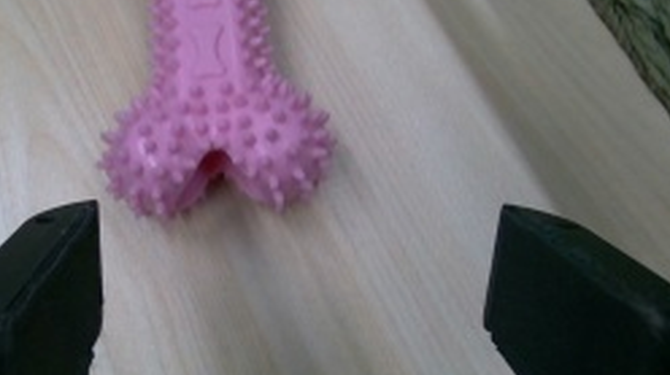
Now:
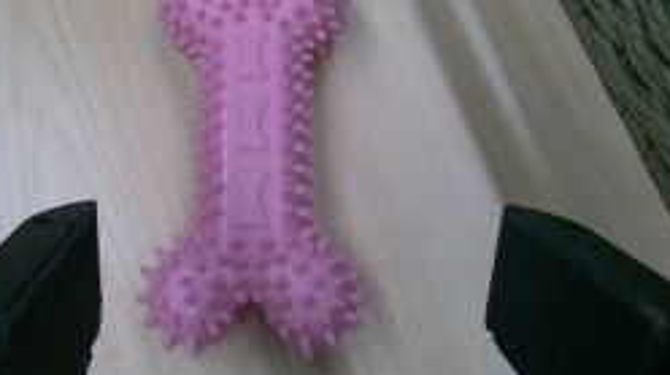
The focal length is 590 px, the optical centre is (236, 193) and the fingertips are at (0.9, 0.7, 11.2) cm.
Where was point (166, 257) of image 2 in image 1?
[125, 117]
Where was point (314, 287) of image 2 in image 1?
[277, 122]
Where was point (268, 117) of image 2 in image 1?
out of view
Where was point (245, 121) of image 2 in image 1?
out of view
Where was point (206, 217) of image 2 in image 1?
[163, 75]
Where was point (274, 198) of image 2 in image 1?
[230, 47]
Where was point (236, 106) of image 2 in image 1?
out of view
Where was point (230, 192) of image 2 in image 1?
[186, 47]
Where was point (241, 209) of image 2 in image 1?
[198, 61]
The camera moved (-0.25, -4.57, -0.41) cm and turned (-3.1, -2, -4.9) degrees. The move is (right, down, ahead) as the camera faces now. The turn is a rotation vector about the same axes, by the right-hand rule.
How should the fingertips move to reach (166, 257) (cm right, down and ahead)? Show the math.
In image 1: (125, 117)
Lens distortion: small
Without the rotation = (125, 117) rotated by (3.1, 2, 4.9) degrees = (154, 76)
Disparity in y = 76 − 257 = -181 px
Pixels from centre = 76 − 193 = -117 px
Depth = (focal length × move down − pixels from centre × move ahead) / disparity = (590 × (-4.57) − (-117) × (-0.41)) / (-181) = (-2696.3 − 47.97) / (-181) = -2744.27 / (-181) = 15.2 cm
Right of the camera = (x − centre x) × depth / focal length = (166 − 236) × 15.2 / 590 = -1.8 cm
Down from the camera = (y − centre y) × depth / focal length = (257 − 193) × 15.2 / 590 = 1.6 cm
Offset = (right, down, depth) − fingertips = (-1.8, 1.6, 15.2) − (0.9, 0.7, 11.2) = (-2.7, 0.9, 4.0) cm
If I closed now, would that point be between the fingertips? no
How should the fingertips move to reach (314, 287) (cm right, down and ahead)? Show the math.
In image 1: (277, 122)
Lens distortion: small
Without the rotation = (277, 122) rotated by (3.1, 2, 4.9) degrees = (306, 94)
Disparity in y = 94 − 287 = -193 px
Pixels from centre = 94 − 193 = -99 px
Depth = (focal length × move down − pixels from centre × move ahead) / disparity = (590 × (-4.57) − (-99) × (-0.41)) / (-193) = (-2696.3 − 40.59) / (-193) = -2736.89 / (-193) = 14.2 cm
Right of the camera = (x − centre x) × depth / focal length = (314 − 236) × 14.2 / 590 = 1.9 cm
Down from the camera = (y − centre y) × depth / focal length = (287 − 193) × 14.2 / 590 = 2.3 cm
Offset = (right, down, depth) − fingertips = (1.9, 2.3, 14.2) − (0.9, 0.7, 11.2) = (1.0, 1.6, 3.0) cm
If I closed now, would that point be between the fingertips? no
